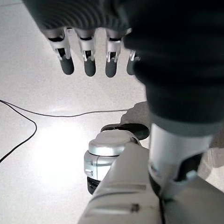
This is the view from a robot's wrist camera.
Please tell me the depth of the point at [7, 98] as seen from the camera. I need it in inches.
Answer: 26.2 inches.
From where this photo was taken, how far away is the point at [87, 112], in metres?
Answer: 0.644 metres.
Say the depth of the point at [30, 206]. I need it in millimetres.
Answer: 599 millimetres.
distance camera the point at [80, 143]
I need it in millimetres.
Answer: 622 millimetres.
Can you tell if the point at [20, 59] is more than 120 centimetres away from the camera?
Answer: No.
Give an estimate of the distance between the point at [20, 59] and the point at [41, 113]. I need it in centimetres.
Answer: 28.6 centimetres.
